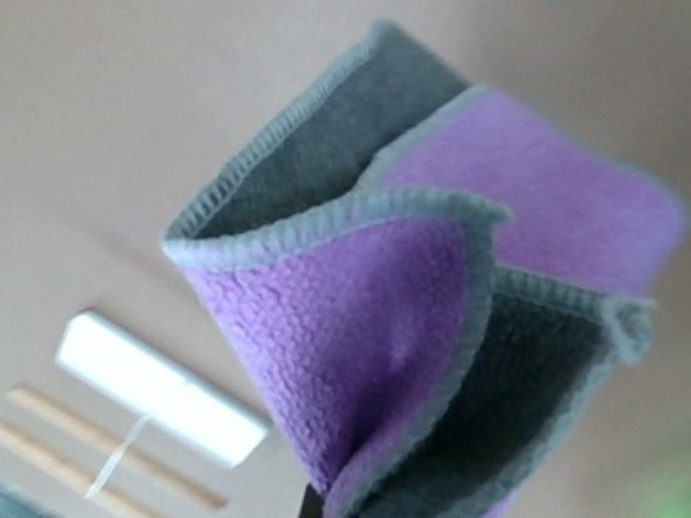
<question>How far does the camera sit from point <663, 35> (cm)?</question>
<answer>41.6</answer>
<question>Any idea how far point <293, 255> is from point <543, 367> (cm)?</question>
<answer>4.9</answer>
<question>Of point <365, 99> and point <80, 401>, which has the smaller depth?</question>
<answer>point <365, 99></answer>
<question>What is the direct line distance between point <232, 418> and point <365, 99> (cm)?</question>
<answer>71.9</answer>
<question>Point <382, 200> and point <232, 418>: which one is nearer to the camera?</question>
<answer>point <382, 200></answer>
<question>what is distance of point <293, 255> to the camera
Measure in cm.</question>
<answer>12.7</answer>
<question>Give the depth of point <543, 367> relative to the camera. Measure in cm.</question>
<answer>13.1</answer>
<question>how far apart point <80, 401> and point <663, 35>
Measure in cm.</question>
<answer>81.2</answer>
